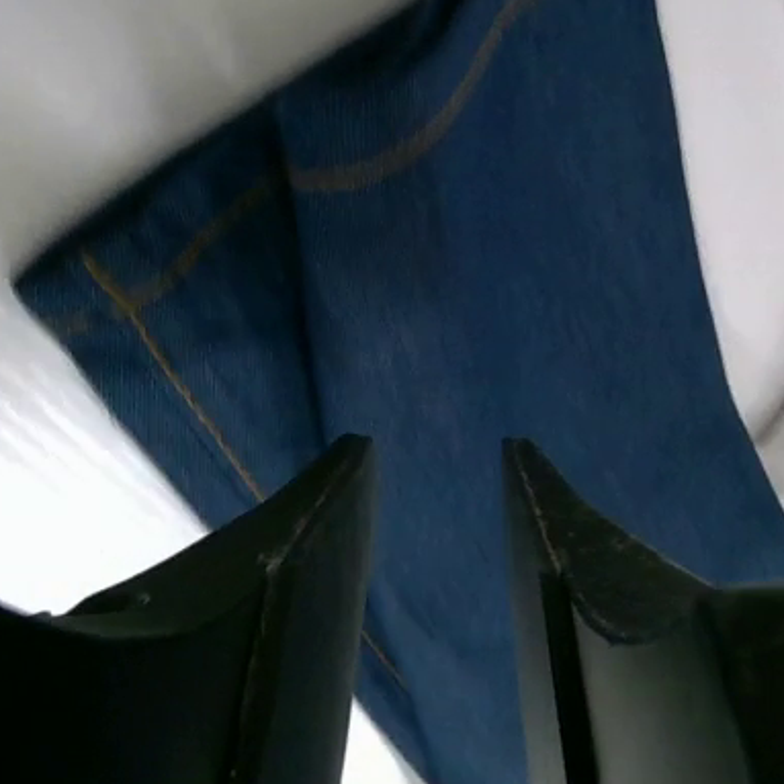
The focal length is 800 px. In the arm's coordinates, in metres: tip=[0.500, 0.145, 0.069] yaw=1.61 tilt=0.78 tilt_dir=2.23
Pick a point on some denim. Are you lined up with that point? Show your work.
Denim: at (430, 254)
Spot straight below the gripper: (308, 362)
Offset right in the image ≈ 0.035 m
Offset up in the image ≈ 0.019 m
Image right, in the arm's axes = (cos(yaw), sin(yaw)) = (cos(1.61), sin(1.61)) = (-0.039, 0.999)
Image up, in the arm's axes = (-sin(yaw), cos(yaw)) = (-0.999, -0.039)
Move = offset right × image right + offset up × image up = 0.035 × (-0.039, 0.999) + 0.019 × (-0.999, -0.039) = (-0.020, 0.034) m
Goal = tip + move = (0.500, 0.145) + (-0.020, 0.034) = (0.480, 0.179) m
Length of the move = √((-0.020)² + 0.034²) = 0.039 m
Lined up (within 0.02 m)? 0.039 ≥ 0.02, so no
